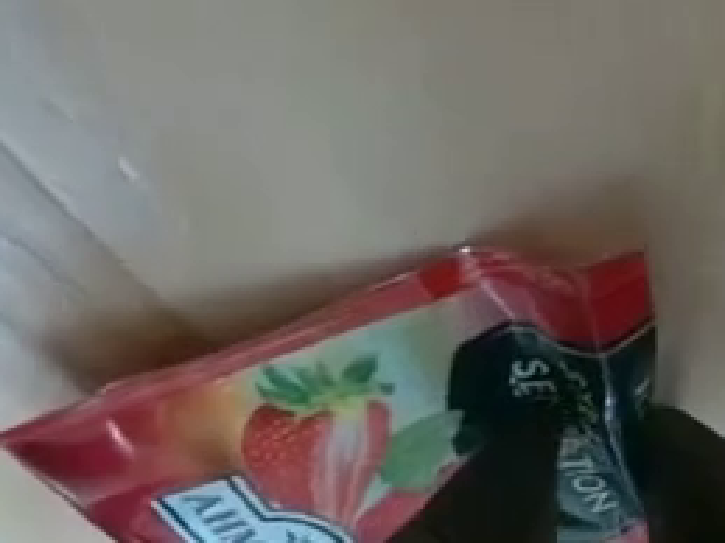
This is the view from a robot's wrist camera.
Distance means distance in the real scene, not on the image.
### How long would a straight line from the point at (222,533) to the point at (398,54) be? A rough figure will do. Reply in plain English.
I get 3 inches.

### Could you check which is nearer to the camera, the point at (398,54) or the point at (348,449)? Reply in plain English.
The nearer one is the point at (398,54).

### Tell me the distance between the camera and the point at (586,23). A rough figure will do. Reply in plain English.
3 inches.

### Let me know the depth of the point at (594,228). A rough figure will do. Reply in plain English.
That's 3 inches.

### Give me the range from the camera to the point at (37,379). A rough figure will do. Reply in plain English.
Close to 4 inches.

### What depth would a depth sensor at the camera report for the point at (132,40)? A rough figure will do. Reply in plain English.
About 3 inches from the camera.

